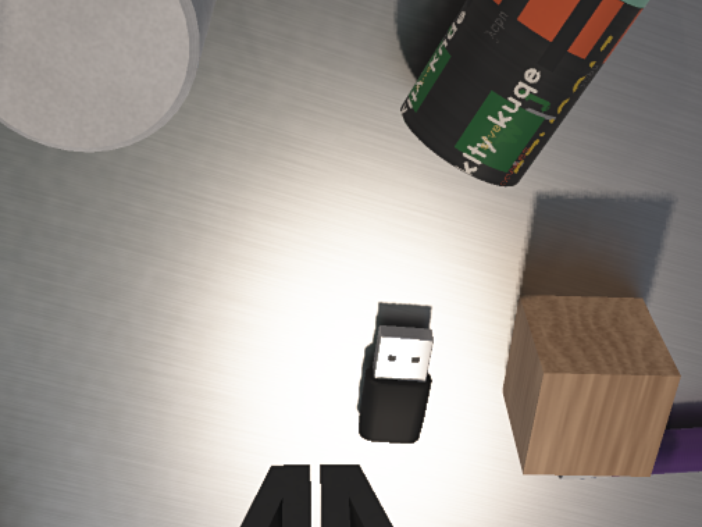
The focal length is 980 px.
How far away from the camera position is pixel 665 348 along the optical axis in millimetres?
203

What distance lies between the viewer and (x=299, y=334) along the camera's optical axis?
22.1 cm

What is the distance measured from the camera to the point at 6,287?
0.21 meters

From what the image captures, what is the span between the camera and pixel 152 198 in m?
0.20

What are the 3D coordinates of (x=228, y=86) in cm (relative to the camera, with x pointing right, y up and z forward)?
(-2.4, 3.4, 18.9)

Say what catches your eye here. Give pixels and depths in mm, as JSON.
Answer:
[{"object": "cylinder", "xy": [79, 41], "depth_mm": 141}, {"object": "battery", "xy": [526, 56], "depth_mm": 161}, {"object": "cube", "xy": [587, 385], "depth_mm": 196}, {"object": "USB stick", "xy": [396, 385], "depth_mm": 220}]

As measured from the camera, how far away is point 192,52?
5.64 inches

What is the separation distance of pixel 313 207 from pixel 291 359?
40mm

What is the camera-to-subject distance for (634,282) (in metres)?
0.22

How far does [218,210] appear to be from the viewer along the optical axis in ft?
0.67

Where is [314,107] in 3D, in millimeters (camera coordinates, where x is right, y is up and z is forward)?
(-7, 30, 192)

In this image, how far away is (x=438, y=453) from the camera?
0.794 feet

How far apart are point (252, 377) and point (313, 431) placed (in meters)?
0.02
